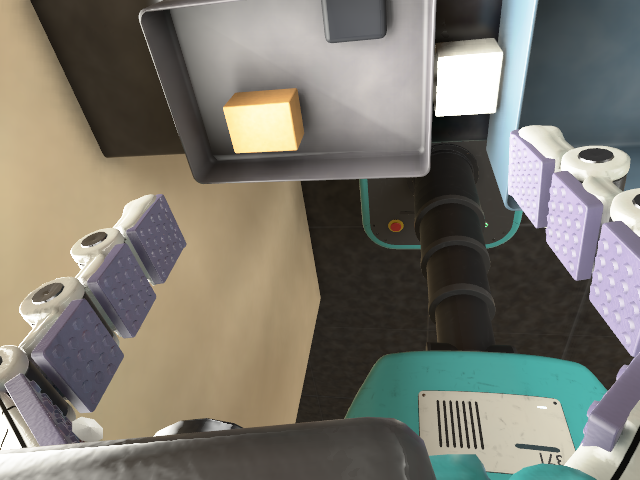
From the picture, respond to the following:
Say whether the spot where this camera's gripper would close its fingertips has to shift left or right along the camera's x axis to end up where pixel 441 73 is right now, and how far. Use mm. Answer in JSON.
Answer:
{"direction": "right", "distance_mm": 103}

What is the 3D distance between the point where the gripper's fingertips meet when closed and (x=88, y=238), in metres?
0.078

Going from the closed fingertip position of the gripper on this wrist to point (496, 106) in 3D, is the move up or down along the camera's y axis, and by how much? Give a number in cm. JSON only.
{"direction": "up", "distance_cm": 10.5}

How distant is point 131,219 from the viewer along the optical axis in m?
0.137

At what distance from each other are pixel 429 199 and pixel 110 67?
74.0 cm

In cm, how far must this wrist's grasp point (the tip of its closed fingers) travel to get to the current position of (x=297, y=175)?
33.0

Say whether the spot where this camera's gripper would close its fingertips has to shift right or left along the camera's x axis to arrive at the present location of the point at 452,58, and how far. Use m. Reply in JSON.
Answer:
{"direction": "right", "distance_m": 0.110}

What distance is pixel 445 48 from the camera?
1.277 feet

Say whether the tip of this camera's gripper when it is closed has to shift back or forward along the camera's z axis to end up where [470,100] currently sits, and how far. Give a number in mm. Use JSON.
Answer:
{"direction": "forward", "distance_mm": 241}

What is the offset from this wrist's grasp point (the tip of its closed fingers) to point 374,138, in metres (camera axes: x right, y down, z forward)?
(0.056, -0.095, 0.326)

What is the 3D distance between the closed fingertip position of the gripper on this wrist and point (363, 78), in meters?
0.325

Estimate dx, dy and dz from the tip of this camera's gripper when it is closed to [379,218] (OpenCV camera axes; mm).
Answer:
(181, -51, 1196)

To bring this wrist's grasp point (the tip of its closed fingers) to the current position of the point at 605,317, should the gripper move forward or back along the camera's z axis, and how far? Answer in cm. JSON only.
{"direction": "back", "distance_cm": 5.4}

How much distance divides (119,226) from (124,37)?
40.2 centimetres

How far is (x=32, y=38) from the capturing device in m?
0.443

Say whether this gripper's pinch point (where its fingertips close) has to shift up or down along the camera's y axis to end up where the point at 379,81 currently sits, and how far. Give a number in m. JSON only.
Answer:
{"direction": "up", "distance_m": 0.144}

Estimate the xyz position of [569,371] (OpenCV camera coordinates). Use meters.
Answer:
(0.342, 0.180, 0.591)

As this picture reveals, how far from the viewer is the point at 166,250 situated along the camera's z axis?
0.486ft

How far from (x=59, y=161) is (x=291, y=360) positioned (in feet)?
3.620

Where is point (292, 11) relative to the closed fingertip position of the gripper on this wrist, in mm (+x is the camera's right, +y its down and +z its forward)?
(-30, -200, 259)
